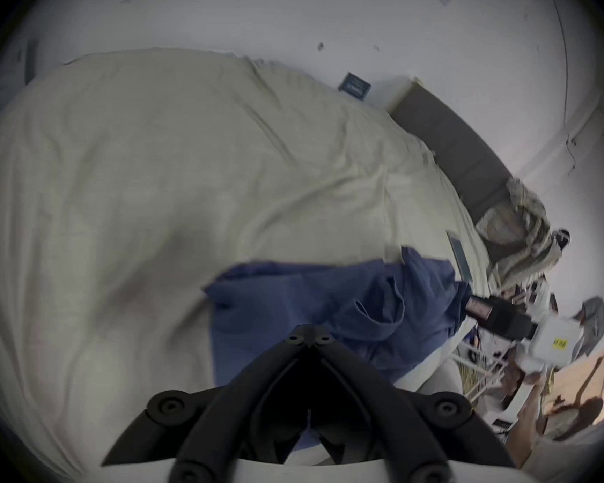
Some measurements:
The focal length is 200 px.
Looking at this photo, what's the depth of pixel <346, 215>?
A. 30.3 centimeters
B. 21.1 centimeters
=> A.
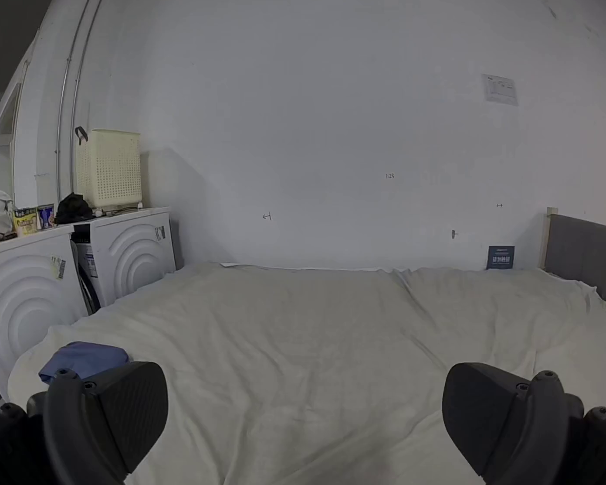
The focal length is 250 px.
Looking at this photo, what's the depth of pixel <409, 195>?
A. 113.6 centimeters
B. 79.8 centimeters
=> A.
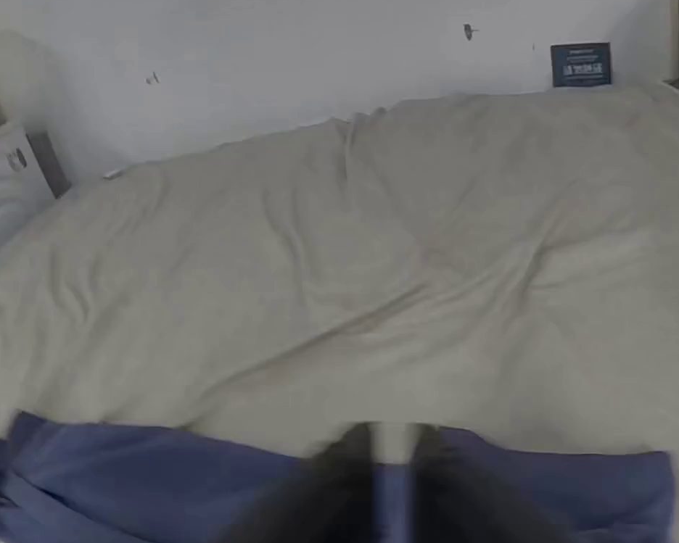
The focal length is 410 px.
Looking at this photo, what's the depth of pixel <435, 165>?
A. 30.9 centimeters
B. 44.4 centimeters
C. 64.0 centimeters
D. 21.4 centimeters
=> C.
